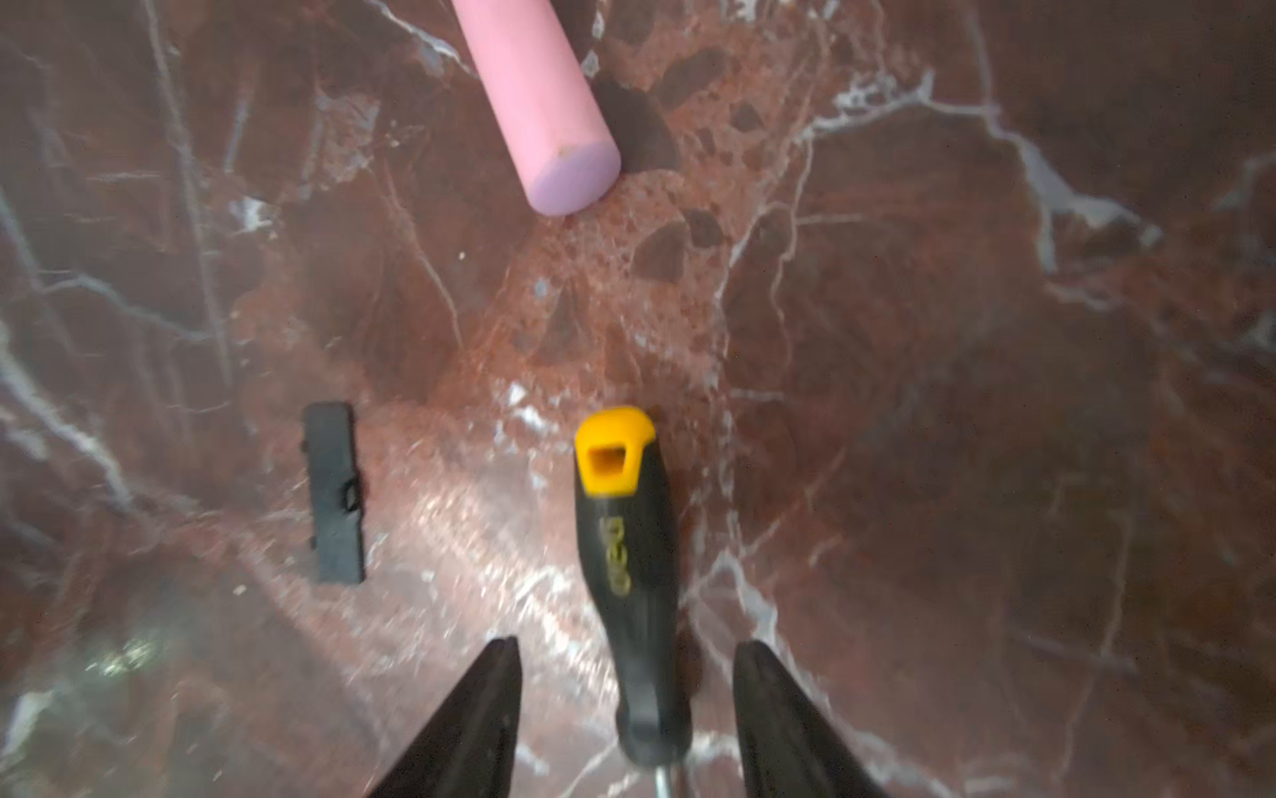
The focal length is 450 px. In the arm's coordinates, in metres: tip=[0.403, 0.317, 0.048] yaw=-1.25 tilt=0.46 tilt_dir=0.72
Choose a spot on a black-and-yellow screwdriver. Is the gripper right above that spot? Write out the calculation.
Black-and-yellow screwdriver: pixel (625, 539)
Going straight down, the gripper lands at: (637, 622)
Gap right in the picture ≈ -0.003 m
Gap up in the picture ≈ 0.020 m
Picture right, in the arm's axes = (cos(yaw), sin(yaw)) = (cos(-1.25), sin(-1.25)) = (0.315, -0.949)
Picture up, in the arm's axes = (-sin(yaw), cos(yaw)) = (0.949, 0.315)
Move = gap right · picture right + gap up · picture up = -0.003 · (0.315, -0.949) + 0.020 · (0.949, 0.315) = (0.018, 0.009) m
Target = tip + move = (0.403, 0.317) + (0.018, 0.009) = (0.421, 0.326) m
Length of the move = √(0.018² + 0.009²) = 0.02012 m
Lined up (within 0.02 m)? 0.02012 ≥ 0.02, so no
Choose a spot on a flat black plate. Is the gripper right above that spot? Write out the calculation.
Flat black plate: pixel (333, 495)
Going straight down, the gripper lands at: (637, 622)
Gap right in the picture ≈ -0.107 m
Gap up in the picture ≈ 0.020 m
Picture right, in the arm's axes = (cos(yaw), sin(yaw)) = (cos(-1.25), sin(-1.25)) = (0.315, -0.949)
Picture up, in the arm's axes = (-sin(yaw), cos(yaw)) = (0.949, 0.315)
Move = gap right · picture right + gap up · picture up = -0.107 · (0.315, -0.949) + 0.020 · (0.949, 0.315) = (-0.015, 0.108) m
Target = tip + move = (0.403, 0.317) + (-0.015, 0.108) = (0.388, 0.425) m
Length of the move = √((-0.015)² + 0.108²) = 0.109 m
Lined up (within 0.02 m)? 0.109 ≥ 0.02, so no
